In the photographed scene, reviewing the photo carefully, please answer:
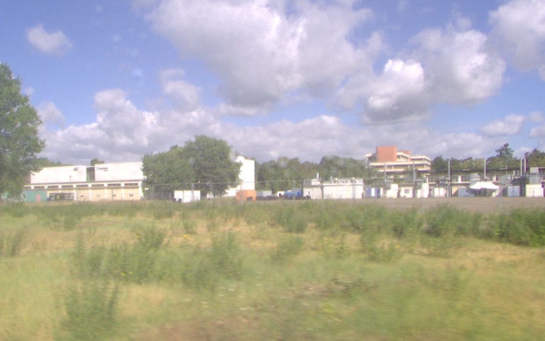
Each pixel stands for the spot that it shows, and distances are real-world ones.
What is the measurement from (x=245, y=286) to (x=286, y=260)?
0.79m

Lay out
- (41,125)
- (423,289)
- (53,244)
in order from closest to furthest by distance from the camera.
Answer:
1. (423,289)
2. (53,244)
3. (41,125)

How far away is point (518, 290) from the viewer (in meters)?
7.34

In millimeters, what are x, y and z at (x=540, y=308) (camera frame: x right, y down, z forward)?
(3339, 1689, 6775)

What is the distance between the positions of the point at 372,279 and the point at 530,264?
3.61m

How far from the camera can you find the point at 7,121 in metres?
37.7

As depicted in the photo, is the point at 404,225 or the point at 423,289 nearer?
the point at 423,289

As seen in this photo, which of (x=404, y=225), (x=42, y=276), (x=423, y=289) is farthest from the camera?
(x=404, y=225)

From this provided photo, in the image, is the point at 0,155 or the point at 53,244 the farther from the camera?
the point at 0,155

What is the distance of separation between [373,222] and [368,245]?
128 inches

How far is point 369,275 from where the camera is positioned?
8.49 m

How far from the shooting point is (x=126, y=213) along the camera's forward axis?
30359mm

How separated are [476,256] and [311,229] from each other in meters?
6.46

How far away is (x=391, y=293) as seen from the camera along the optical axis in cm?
656

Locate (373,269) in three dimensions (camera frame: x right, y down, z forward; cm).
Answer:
(174, 168, 898)

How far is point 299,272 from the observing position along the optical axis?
27.0 ft

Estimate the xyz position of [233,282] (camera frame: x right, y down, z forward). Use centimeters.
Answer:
(-62, 170, 764)

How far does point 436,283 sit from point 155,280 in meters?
4.12

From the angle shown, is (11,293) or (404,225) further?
(404,225)

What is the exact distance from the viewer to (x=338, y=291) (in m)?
7.59

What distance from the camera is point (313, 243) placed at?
13434mm

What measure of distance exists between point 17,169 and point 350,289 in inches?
1383

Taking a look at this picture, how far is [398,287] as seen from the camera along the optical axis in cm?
682
